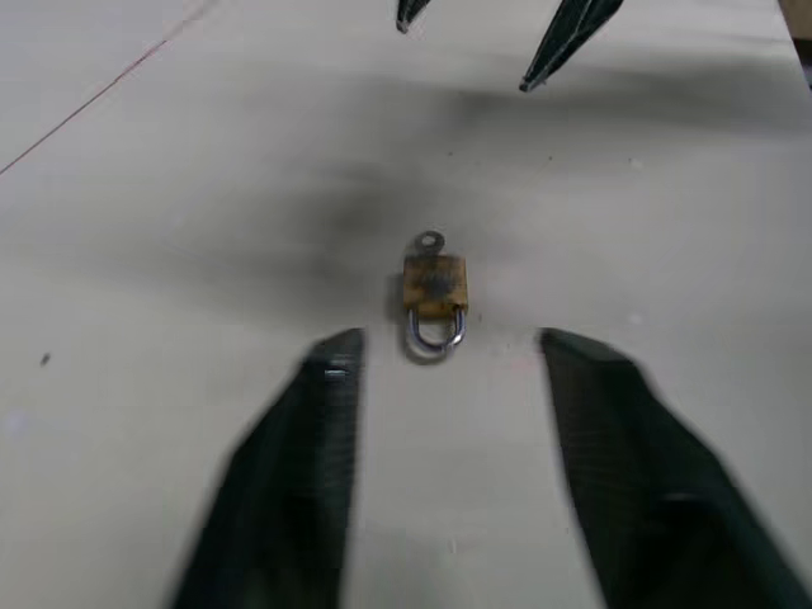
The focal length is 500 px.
width of the brass padlock in scene = 0.9 in
lens-to-brass padlock distance = 7.0 in
